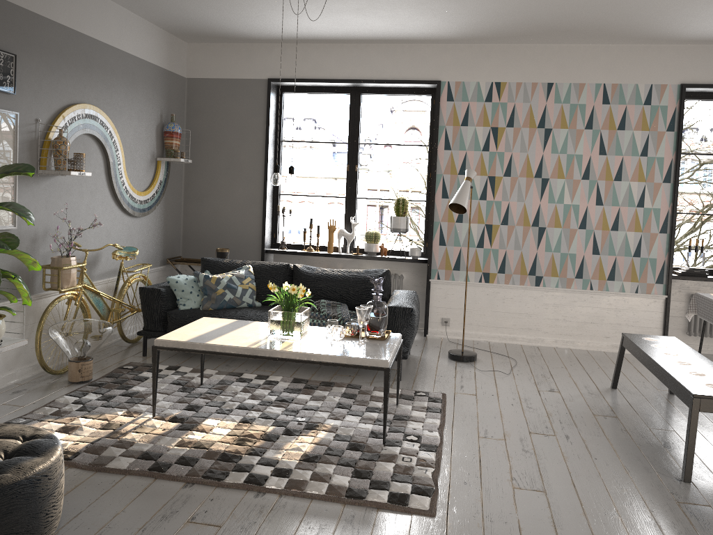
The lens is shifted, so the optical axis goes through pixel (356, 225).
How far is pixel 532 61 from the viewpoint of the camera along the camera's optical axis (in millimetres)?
6111

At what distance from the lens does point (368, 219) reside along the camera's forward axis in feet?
124

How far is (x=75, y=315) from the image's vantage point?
15.2 ft

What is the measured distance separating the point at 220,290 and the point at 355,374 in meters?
1.35

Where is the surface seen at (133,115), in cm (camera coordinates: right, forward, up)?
(-208, 573, 102)

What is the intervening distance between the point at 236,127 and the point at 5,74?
109 inches

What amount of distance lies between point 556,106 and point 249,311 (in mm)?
3562

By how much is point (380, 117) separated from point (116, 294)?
33.1 metres

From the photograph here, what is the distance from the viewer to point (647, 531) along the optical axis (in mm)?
2748

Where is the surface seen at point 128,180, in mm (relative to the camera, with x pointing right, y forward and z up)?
(-2089, 5643, 415)

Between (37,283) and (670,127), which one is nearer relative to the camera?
(37,283)

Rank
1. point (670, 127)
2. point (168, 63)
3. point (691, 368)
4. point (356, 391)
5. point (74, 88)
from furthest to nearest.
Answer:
point (168, 63) > point (670, 127) > point (74, 88) > point (356, 391) > point (691, 368)

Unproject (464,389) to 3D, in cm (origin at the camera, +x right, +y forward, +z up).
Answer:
(82, 468, -124)

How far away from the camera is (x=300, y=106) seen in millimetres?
38239

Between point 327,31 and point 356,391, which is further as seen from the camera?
point 327,31

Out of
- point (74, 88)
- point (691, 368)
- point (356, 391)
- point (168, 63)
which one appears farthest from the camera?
point (168, 63)

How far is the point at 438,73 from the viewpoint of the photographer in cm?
627

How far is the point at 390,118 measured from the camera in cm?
3729

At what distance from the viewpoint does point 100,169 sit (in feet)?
17.3

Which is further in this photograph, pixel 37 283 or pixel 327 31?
pixel 327 31

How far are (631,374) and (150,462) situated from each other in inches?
159

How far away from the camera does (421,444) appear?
355cm

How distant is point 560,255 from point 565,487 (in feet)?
10.9
